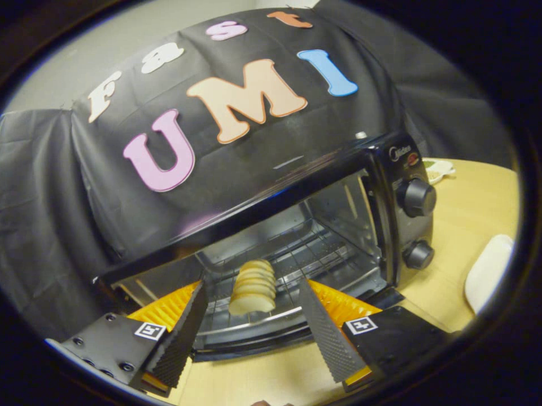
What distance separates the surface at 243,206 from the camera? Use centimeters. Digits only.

11.3

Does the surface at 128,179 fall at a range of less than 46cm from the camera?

no

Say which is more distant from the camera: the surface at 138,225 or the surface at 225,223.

surface at 138,225

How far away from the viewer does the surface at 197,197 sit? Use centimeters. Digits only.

61.4

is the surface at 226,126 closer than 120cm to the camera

yes

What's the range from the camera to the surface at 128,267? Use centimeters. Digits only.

10.2

